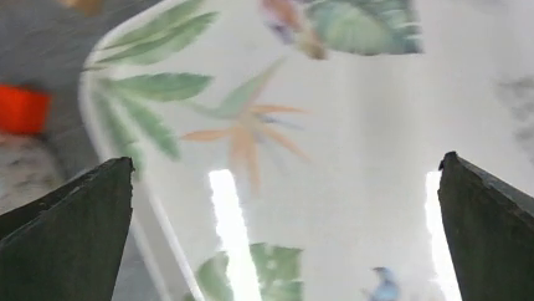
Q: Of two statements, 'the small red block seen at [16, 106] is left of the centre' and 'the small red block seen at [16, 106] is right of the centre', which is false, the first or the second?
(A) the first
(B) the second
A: (B) the second
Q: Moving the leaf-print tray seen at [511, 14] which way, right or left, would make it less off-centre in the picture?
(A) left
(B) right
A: (A) left
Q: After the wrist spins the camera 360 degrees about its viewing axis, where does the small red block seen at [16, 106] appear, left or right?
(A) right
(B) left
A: (B) left
